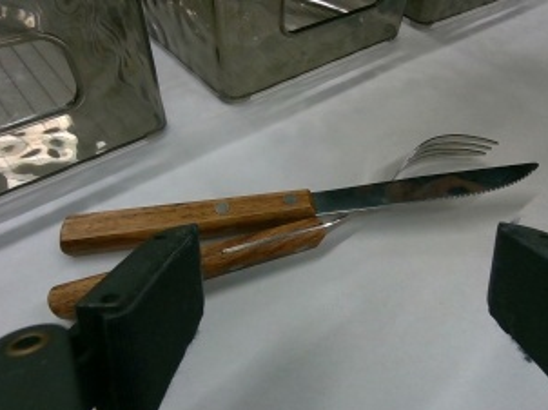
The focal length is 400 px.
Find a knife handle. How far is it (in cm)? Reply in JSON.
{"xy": [111, 231], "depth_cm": 14.9}
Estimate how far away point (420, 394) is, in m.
0.134
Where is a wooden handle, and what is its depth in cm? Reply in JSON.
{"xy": [242, 251], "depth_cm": 14.8}
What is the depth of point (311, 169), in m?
0.196
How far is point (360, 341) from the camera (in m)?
0.144
